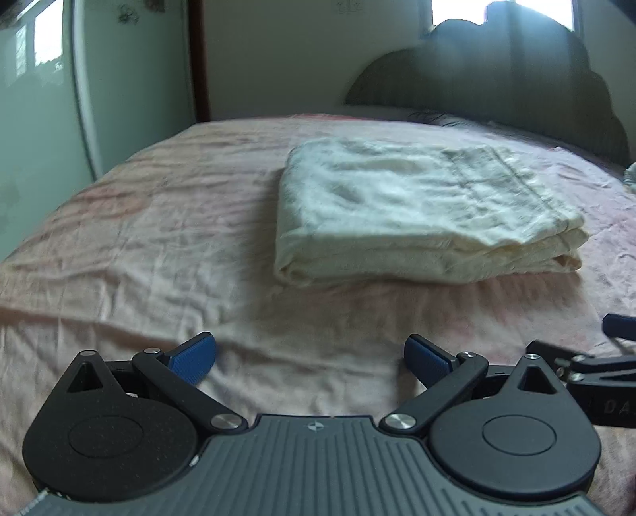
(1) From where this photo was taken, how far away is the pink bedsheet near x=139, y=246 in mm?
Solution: 214 mm
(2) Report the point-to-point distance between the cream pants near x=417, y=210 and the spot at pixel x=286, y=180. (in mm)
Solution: 108 mm
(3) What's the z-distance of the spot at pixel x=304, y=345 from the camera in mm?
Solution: 147 mm
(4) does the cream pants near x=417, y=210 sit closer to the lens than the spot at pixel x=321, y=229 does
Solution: no
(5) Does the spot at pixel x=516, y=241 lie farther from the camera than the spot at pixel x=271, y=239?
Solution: no
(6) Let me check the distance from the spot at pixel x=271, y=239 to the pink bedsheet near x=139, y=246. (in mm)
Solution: 113 mm
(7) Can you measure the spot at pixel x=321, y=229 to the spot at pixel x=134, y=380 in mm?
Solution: 125 mm
